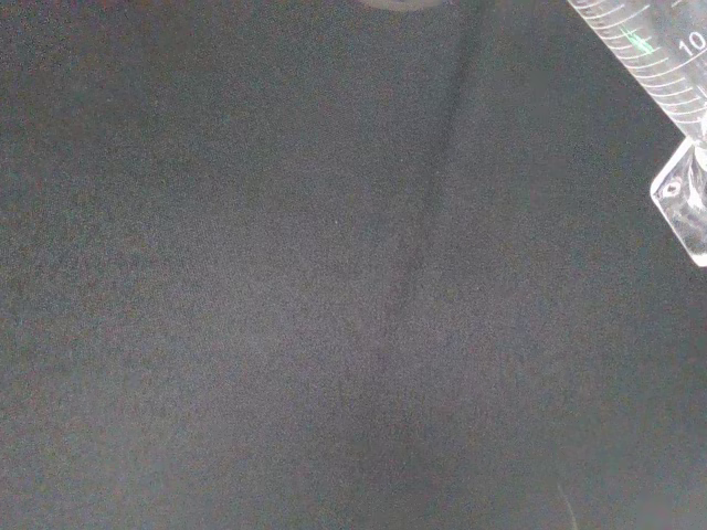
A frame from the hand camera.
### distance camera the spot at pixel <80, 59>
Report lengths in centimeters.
24.0 cm.

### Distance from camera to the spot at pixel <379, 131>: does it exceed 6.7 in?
Yes.

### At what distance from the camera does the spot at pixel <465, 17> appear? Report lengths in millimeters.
283 mm.

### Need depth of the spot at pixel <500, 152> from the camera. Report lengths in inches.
12.1 in.

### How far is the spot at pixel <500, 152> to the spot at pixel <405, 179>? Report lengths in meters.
0.048 m.

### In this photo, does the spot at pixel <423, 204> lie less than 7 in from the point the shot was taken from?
No.

